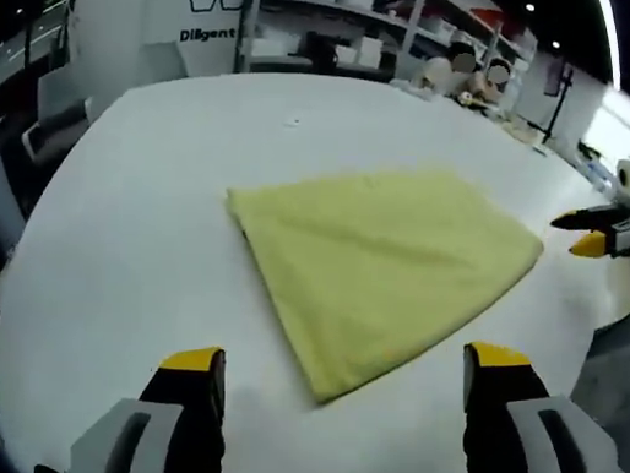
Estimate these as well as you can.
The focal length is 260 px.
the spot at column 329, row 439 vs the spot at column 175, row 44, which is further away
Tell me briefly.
That's the spot at column 175, row 44.
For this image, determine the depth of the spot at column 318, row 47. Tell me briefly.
That's 1.852 m.
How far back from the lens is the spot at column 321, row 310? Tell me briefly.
The spot at column 321, row 310 sits about 0.193 m away.
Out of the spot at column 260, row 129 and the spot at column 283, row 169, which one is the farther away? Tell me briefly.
The spot at column 260, row 129 is farther.
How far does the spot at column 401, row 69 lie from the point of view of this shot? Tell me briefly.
2.115 m, roughly.
